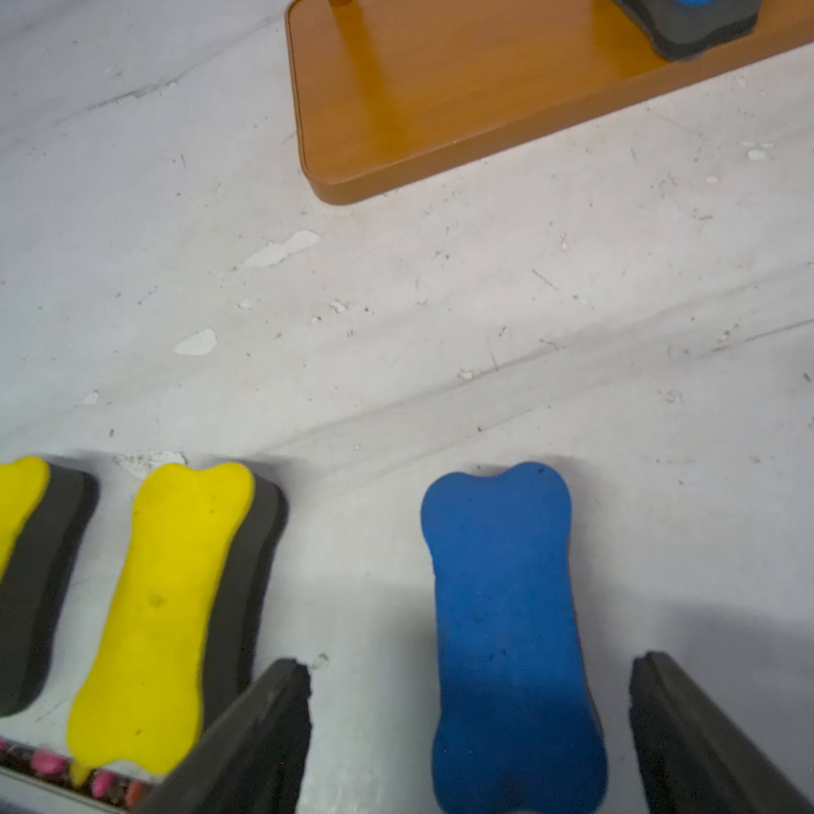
How far sideways must you move the gripper to be aligned with the blue eraser at pixel x=518, y=751, in cm? Positive means right.
1.0
Which vertical way does the arm shift, in its camera's picture, to aim straight at the blue eraser at pixel x=518, y=751?
down
